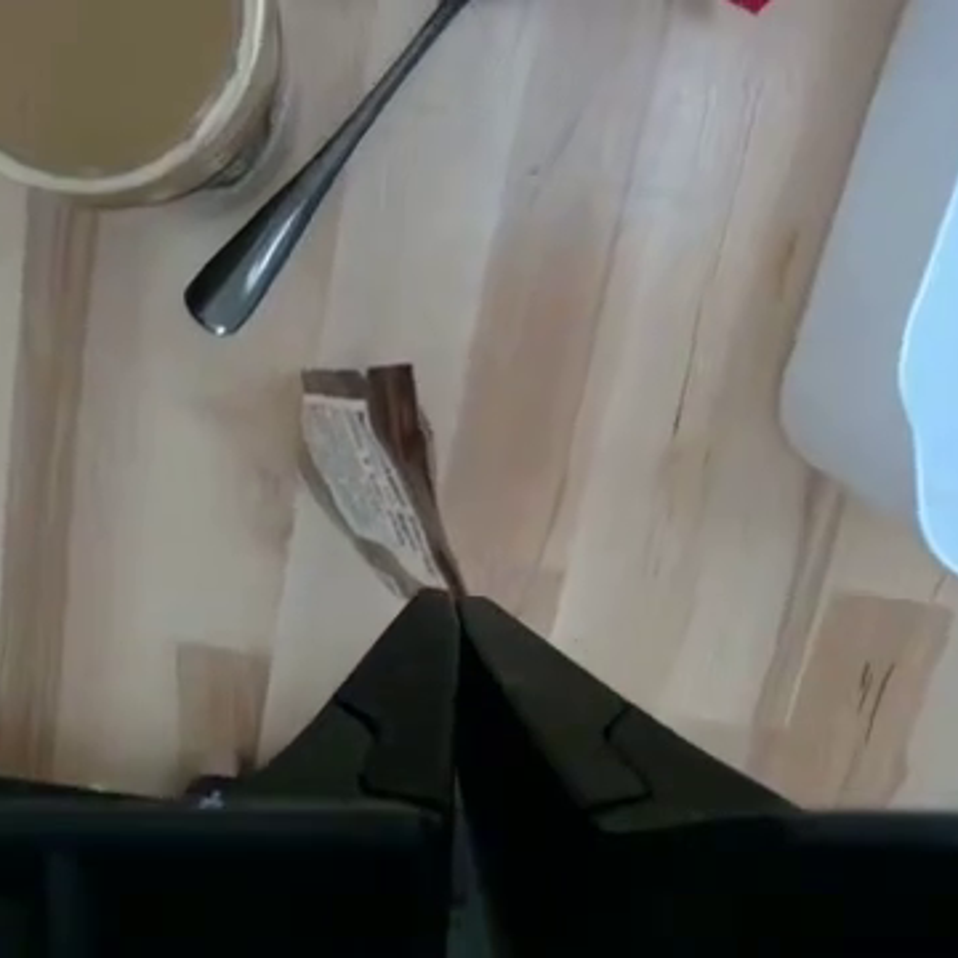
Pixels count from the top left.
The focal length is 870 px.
Input: Suppose a camera move to centre the cup at 81,97 is too large. Which side of centre will the cup at 81,97 end up on, right or left? Format: JSON
Output: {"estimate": "right"}
Input: Hooking the cup at 81,97 and towing it leftward across the picture would take it which way, away from the centre or toward the centre? Format: JSON
Output: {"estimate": "away from the centre"}
